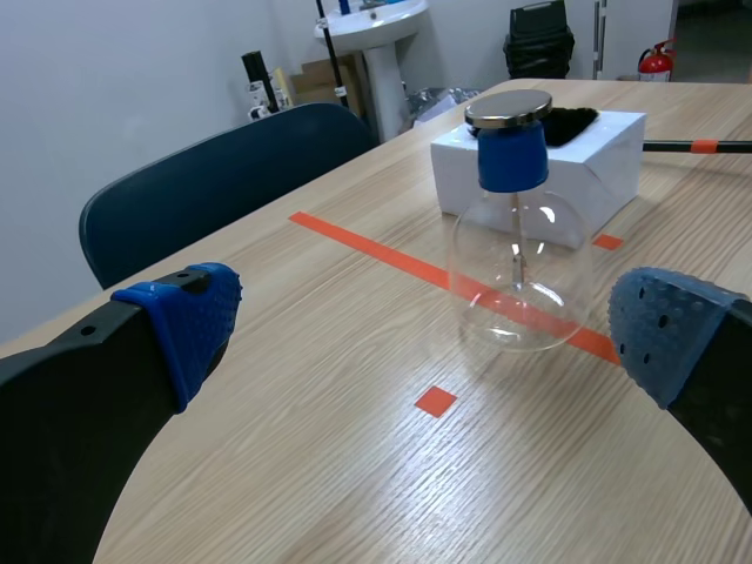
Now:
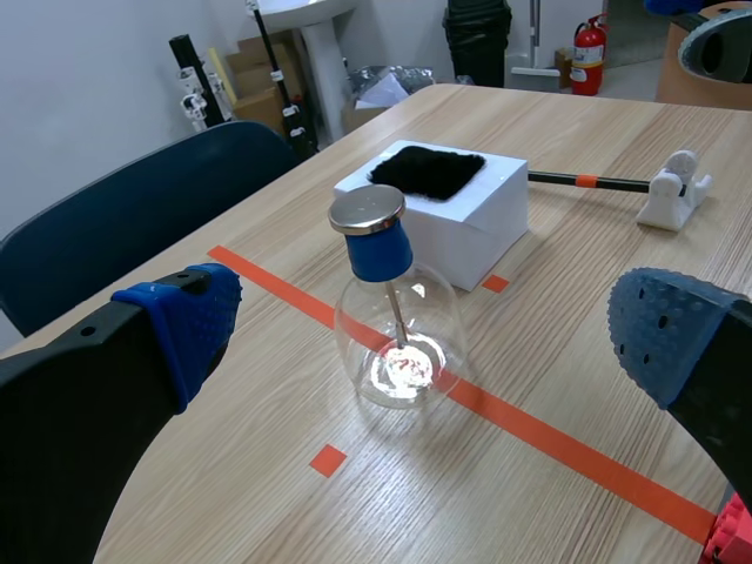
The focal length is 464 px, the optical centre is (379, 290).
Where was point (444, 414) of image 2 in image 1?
[567, 359]
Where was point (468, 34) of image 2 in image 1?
[529, 59]
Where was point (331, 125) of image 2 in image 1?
hidden
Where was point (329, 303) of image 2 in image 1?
[423, 258]
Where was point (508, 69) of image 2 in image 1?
hidden
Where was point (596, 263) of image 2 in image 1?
[724, 223]
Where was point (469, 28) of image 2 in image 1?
[530, 53]
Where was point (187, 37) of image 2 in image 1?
[258, 53]
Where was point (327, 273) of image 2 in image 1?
[417, 233]
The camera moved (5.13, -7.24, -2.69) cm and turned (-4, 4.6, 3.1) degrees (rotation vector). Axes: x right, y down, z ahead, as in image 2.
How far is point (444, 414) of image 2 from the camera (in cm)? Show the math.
In image 1: (567, 359)
Lens distortion: small
Corrected for the turn = (567, 359) rotated by (4, -4.6, -3.1) degrees = (526, 316)
Shift in y = 316 - 414 = -98 px
Pixels from centre = 316 - 290 = 26 px
Depth = (focal length * move down - pixels from centre * move ahead) / shift = (464 * (-7.24) - 26 * (-2.69)) / (-98) = (-3359.36 - (-69.94)) / (-98) = -3289.42 / (-98) = 33.6 cm
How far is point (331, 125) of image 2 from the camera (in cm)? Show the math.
In image 1: hidden, so can't triangulate
Estimated depth ≈ 238.1 cm
